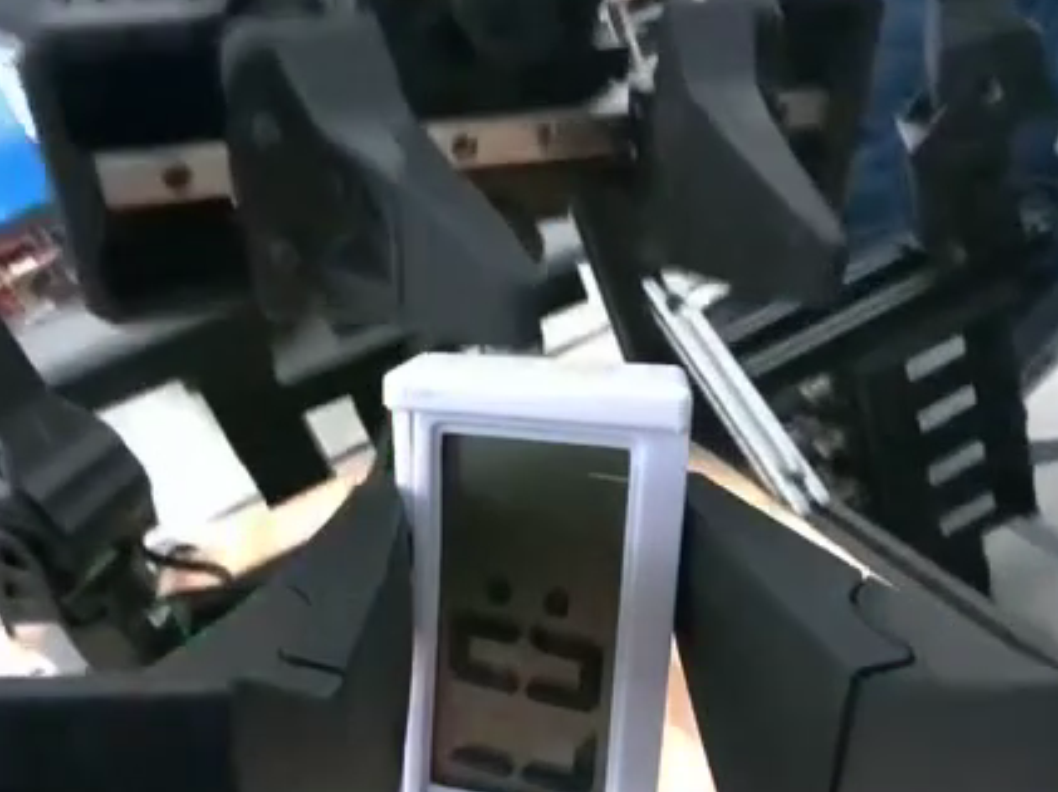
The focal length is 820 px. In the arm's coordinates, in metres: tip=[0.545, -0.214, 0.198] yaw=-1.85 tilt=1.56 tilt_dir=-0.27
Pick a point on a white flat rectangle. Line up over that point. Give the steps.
White flat rectangle: pixel (536, 594)
Spot straight below the gripper: (550, 504)
Error right in the image ~ -0.004 m
Error up in the image ~ -0.016 m
Image right, in the arm's axes = (cos(yaw), sin(yaw)) = (cos(-1.85), sin(-1.85)) = (-0.276, -0.961)
Image up, in the arm's axes = (-sin(yaw), cos(yaw)) = (0.961, -0.276)
Move = error right * image right + error up * image up = -0.004 * (-0.276, -0.961) + (-0.016) * (0.961, -0.276) = (-0.014, 0.008) m
Goal = tip + move = (0.545, -0.214) + (-0.014, 0.008) = (0.531, -0.206) m
Length of the move = sqrt((-0.014)**2 + 0.008**2) = 0.016 m
Lined up before moving (within 0.02 m)? 0.016 < 0.02, so yes
